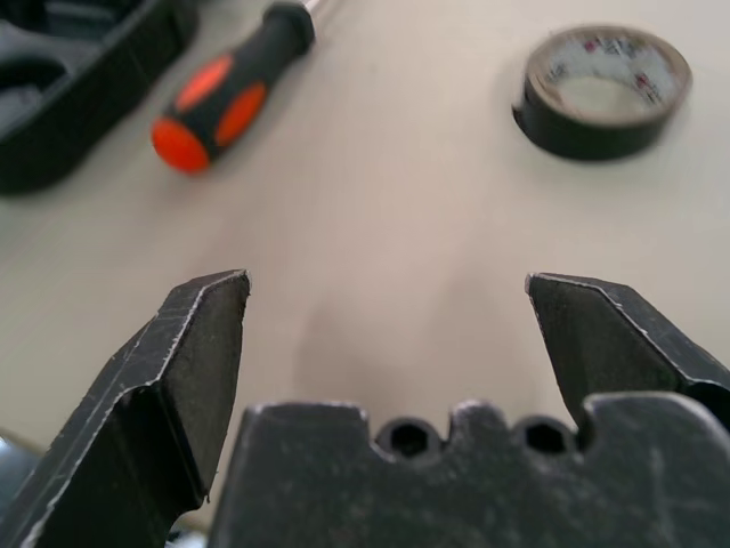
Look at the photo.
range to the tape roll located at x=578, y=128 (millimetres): 149
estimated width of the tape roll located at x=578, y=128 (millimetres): 49
